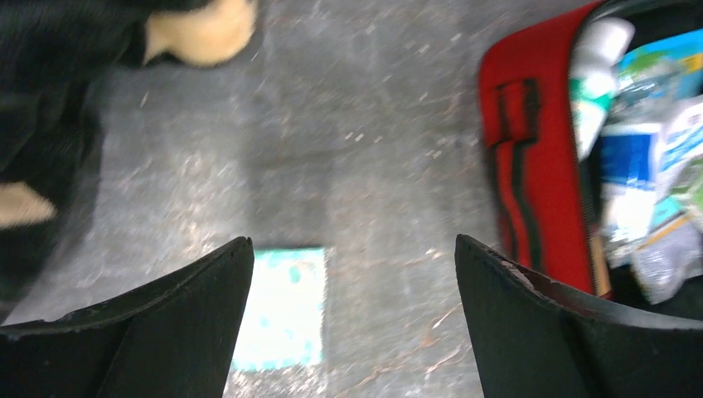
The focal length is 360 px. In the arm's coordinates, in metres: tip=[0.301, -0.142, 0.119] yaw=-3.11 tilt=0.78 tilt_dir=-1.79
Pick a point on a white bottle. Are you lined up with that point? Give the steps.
White bottle: pixel (603, 41)
Going straight down, the gripper lands at: (316, 207)
Error right in the picture ≈ 0.189 m
Error up in the picture ≈ 0.112 m
Picture right, in the arm's axes = (cos(yaw), sin(yaw)) = (cos(-3.11), sin(-3.11)) = (-1.000, -0.032)
Picture up, in the arm's axes = (-sin(yaw), cos(yaw)) = (0.032, -1.000)
Move = error right × picture right + error up × picture up = 0.189 × (-1.000, -0.032) + 0.112 × (0.032, -1.000) = (-0.185, -0.118) m
Goal = tip + move = (0.301, -0.142) + (-0.185, -0.118) = (0.116, -0.260) m
Length of the move = √((-0.185)² + (-0.118)²) = 0.219 m
Lined up (within 0.02 m)? 0.219 ≥ 0.02, so no
